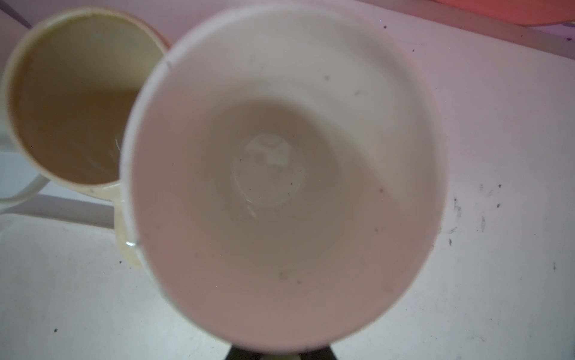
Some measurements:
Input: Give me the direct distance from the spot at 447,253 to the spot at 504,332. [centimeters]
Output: Roughly 8.2 cm in a straight line.
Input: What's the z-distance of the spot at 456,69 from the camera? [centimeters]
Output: Approximately 18.9 cm.
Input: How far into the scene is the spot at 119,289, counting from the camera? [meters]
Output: The spot at 119,289 sits about 0.178 m away.
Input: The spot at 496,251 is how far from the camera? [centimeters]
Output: Maybe 18.3 cm.
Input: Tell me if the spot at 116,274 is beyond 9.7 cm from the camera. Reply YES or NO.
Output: YES
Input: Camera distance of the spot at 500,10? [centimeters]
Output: Roughly 19.7 cm from the viewpoint.
